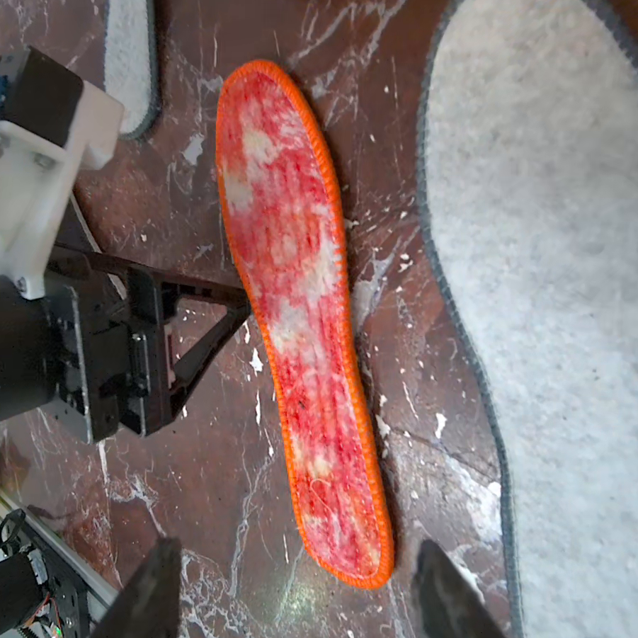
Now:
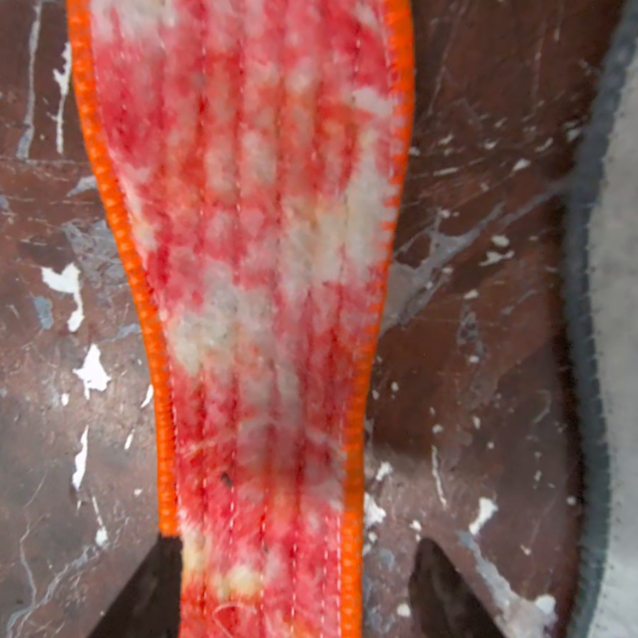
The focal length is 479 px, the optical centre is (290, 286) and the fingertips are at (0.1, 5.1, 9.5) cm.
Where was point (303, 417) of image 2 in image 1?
[327, 367]
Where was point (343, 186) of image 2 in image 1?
[319, 249]
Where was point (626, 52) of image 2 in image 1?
[421, 148]
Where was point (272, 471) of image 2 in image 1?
[321, 399]
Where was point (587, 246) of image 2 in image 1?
[435, 249]
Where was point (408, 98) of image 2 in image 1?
[335, 202]
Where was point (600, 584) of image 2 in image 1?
[505, 462]
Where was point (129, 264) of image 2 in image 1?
[254, 304]
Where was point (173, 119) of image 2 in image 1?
[257, 238]
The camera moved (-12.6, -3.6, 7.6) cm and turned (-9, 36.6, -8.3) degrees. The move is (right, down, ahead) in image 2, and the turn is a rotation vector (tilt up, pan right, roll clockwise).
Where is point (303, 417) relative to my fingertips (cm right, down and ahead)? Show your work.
In image 1: (327, 367)
Lens distortion: small
With the camera's turn undone = (327, 367) rotated by (9, -36.6, 8.3) degrees = (-18, 276)
Disparity in x = -18 - 303 = -321 px
Pixels from centre = -18 - 290 = -308 px
Depth = (focal length * move right - pixels from centre * move ahead) / disparity = (479 * (-12.6) - (-308) * 7.6) / (-321) = (-6035.4 - (-2340.8)) / (-321) = -3694.6 / (-321) = 11.5 cm
Right of the camera ~ 0.3 cm
Down from the camera ~ 2.9 cm
Offset = (right, down, depth) - fingertips = (0.3, 2.9, 11.5) - (0.1, 5.1, 9.5) = (0.2, -2.2, 2.0) cm
If I closed now, would that point be between the fingertips? no
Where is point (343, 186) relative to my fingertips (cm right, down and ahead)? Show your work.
In image 1: (319, 249)
Lens distortion: small
With the camera's turn undone = (319, 249) rotated by (9, -36.6, 8.3) degrees = (-13, 134)
Disparity in x = -13 - 343 = -356 px
Pixels from centre = -13 - 290 = -303 px
Depth = (focal length * move right - pixels from centre * move ahead) / disparity = (479 * (-12.6) - (-303) * 7.6) / (-356) = (-6035.4 - (-2302.8)) / (-356) = -3732.6 / (-356) = 10.5 cm
Right of the camera ~ 1.2 cm
Down from the camera ~ -2.0 cm
Offset = (right, down, depth) - fingertips = (1.2, -2.0, 10.5) - (0.1, 5.1, 9.5) = (1.1, -7.1, 1.0) cm
If I closed now, would that point be between the fingertips? no
